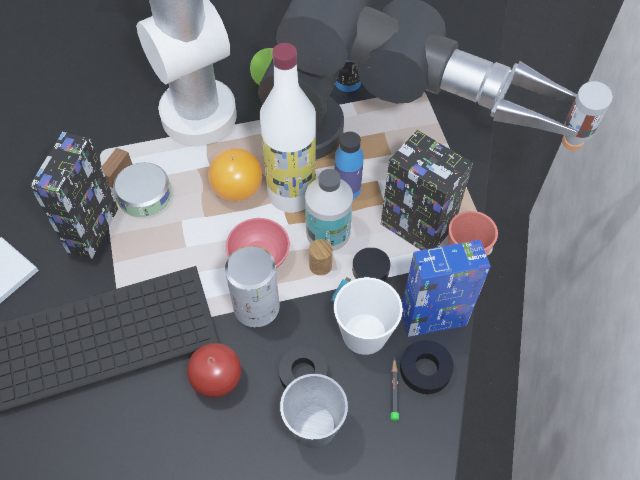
Operator: Check: the keyboard @ (102, 338) nearer than 0.5 m to camera? Return a boolean.
Robot: False
Operator: For this image, determine the depth of the bottle @ (329, 209). Reply in plain English.
Robot: Looking through the camera, the bottle @ (329, 209) is about 1.032 m away.
Operator: Tell me how far into the scene the cylinder @ (371, 264) sits, measured from the camera. Reply in plain English.
Robot: Relative to the camera, the cylinder @ (371, 264) sits at a depth of 1.083 m.
Operator: Estimate the camera's range to pixel (90, 216). Reply in plain English.
Robot: The depth at pixel (90, 216) is 1.071 m.
Operator: Distance of pixel (313, 268) from the lens? Reply in plain English.
Robot: The estimated depth of pixel (313, 268) from the camera is 1.086 m.
